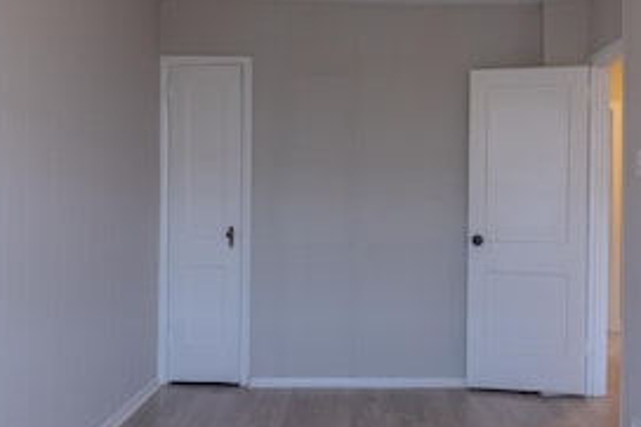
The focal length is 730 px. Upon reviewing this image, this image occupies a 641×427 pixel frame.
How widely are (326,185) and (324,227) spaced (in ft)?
0.95

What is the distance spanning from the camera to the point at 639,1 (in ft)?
11.1

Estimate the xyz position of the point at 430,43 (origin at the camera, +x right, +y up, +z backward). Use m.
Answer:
(0.76, 1.16, -4.88)

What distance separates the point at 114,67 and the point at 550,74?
2.63 meters

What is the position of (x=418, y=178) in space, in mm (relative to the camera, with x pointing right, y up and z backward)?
(681, 243, -4915)

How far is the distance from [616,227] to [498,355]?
311cm

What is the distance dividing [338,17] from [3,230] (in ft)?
9.40

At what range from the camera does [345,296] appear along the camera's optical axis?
496cm

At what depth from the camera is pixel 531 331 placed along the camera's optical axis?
15.2 feet

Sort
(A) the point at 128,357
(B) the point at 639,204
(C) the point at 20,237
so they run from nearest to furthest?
(C) the point at 20,237, (B) the point at 639,204, (A) the point at 128,357

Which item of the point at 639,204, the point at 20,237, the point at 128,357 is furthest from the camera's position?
the point at 128,357

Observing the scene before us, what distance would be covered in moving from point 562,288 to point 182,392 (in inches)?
99.3

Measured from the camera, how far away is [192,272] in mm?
4996

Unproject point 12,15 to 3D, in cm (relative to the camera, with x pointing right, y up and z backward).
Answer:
(-113, 74, -282)

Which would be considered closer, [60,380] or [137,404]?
[60,380]

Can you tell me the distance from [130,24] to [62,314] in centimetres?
183

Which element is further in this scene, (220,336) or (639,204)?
(220,336)

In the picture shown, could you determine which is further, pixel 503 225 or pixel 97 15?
pixel 503 225

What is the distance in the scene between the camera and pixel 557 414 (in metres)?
4.21

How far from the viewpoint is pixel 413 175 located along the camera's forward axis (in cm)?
491

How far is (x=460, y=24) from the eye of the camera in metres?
4.86

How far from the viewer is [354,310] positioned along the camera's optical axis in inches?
195

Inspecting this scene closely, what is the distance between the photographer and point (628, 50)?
3548 millimetres
